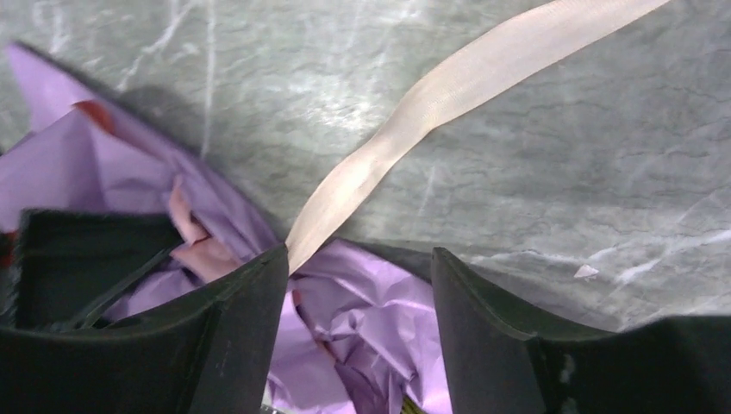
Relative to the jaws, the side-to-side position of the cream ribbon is 6 cm to the right.
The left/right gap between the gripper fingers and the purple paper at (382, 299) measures 1 cm to the right.
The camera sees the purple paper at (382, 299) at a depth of 19 cm.
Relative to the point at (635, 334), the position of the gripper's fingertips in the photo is higher.
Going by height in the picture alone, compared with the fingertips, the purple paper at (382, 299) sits lower.
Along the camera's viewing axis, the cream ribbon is 13 cm out.
